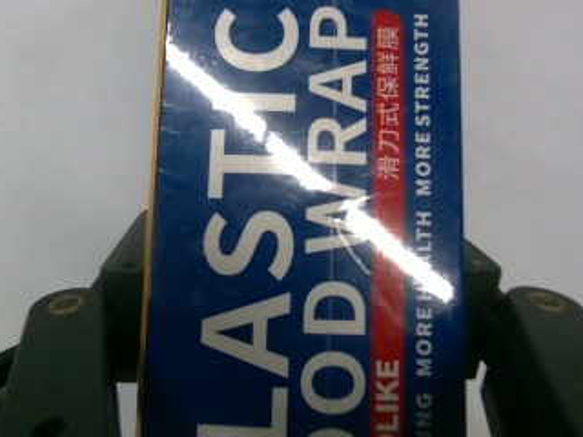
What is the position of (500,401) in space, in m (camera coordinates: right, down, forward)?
(0.038, 0.033, 0.075)

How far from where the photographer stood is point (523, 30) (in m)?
0.170

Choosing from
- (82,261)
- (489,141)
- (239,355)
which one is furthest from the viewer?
(489,141)

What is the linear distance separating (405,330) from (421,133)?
0.037m

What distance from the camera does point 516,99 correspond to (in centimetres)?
16.6

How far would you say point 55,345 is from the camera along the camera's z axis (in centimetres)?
5.8

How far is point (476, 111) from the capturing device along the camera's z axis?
164 millimetres

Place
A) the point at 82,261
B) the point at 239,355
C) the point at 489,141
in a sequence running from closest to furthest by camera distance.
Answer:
the point at 239,355 < the point at 82,261 < the point at 489,141

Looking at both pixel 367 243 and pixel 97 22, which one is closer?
pixel 367 243

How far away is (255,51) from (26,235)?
0.120 m

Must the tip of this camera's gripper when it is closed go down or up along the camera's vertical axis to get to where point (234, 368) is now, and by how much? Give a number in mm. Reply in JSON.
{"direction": "down", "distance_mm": 20}

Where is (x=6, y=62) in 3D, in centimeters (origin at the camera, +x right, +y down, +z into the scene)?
(-11.6, -6.4, 15.1)

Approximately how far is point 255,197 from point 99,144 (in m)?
0.105

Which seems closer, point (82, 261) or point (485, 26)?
point (82, 261)

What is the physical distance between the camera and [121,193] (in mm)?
147

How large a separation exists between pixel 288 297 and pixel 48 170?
0.124m

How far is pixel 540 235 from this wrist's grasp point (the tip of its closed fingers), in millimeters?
105

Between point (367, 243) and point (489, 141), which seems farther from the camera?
point (489, 141)

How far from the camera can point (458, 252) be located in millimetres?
76

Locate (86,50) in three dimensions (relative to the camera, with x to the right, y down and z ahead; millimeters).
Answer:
(-84, -69, 155)

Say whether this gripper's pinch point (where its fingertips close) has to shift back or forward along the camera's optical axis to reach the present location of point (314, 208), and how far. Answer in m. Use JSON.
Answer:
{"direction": "back", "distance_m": 0.038}

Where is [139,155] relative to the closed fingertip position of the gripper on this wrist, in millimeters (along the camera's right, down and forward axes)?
(-59, -31, 37)

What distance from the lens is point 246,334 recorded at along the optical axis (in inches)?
2.79

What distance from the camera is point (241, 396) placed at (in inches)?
2.74

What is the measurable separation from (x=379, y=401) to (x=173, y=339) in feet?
0.125

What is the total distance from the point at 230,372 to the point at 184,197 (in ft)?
0.108

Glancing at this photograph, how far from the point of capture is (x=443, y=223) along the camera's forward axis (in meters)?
0.076
